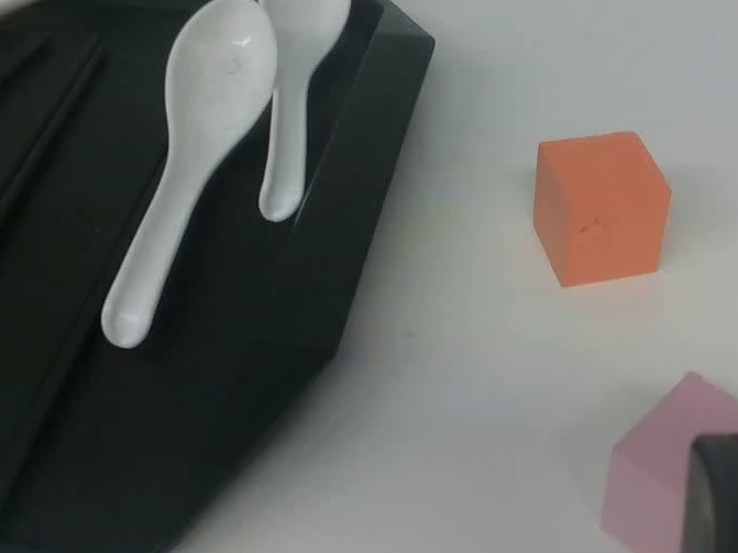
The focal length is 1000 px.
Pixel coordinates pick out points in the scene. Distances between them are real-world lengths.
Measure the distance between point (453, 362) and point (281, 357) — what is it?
0.06m

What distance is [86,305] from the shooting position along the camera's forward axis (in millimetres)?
358

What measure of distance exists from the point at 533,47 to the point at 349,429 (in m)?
0.24

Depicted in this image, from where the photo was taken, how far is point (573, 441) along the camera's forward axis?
29.4 centimetres

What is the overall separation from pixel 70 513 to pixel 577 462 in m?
0.15

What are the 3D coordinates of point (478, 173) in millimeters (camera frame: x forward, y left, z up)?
(398, -44, 42)

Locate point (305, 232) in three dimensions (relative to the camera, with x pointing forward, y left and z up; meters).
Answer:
(0.333, 0.021, 0.015)

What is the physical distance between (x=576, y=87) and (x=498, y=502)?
22.2 centimetres

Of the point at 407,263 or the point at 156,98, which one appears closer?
the point at 407,263

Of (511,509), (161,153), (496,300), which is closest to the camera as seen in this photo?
(511,509)

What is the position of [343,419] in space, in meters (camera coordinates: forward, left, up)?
(0.311, 0.008, -0.044)

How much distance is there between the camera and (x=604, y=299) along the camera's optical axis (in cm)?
33.6

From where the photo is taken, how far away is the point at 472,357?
0.32 m

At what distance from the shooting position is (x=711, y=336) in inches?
12.53

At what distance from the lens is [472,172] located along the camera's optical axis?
1.312ft

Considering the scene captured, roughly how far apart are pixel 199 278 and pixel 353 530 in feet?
0.40

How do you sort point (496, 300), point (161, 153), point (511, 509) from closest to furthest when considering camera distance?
point (511, 509)
point (496, 300)
point (161, 153)

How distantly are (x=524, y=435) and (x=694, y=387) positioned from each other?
0.06m

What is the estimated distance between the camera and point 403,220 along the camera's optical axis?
38.1cm

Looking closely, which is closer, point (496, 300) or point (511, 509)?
point (511, 509)

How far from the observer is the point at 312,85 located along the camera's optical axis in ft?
1.48

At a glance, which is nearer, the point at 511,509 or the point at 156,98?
the point at 511,509

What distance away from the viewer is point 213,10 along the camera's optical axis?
1.396ft
